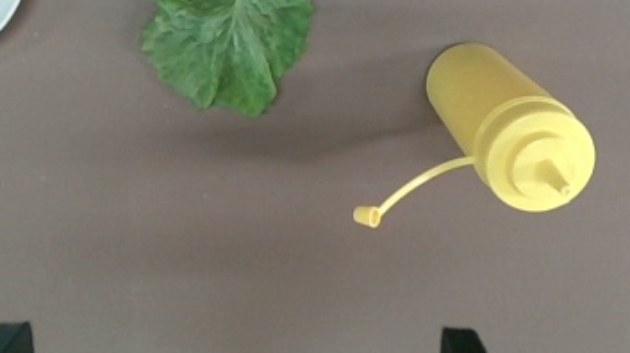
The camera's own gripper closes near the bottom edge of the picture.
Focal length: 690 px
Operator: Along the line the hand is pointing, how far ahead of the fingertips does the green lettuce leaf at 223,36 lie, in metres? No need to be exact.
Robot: 0.36 m or so.
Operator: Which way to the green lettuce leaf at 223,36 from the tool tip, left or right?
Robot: Confirmed: left.
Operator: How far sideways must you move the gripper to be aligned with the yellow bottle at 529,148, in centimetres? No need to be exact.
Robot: 14 cm right or so.
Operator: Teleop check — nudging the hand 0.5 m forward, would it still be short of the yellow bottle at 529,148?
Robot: no
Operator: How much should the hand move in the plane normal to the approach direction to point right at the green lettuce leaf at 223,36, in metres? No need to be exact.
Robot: It's 0.03 m left and 0.06 m up.
